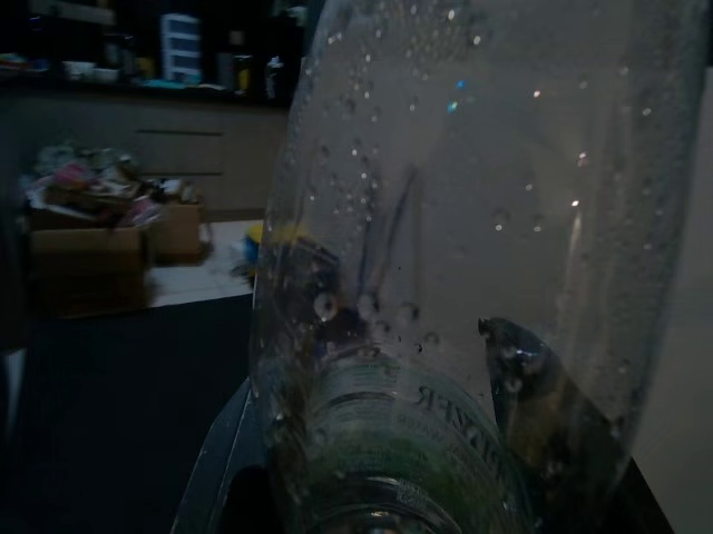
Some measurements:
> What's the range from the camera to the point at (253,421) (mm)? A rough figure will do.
77 mm
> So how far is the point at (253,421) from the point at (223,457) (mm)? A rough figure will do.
8 mm
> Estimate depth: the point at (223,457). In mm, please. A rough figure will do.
70 mm
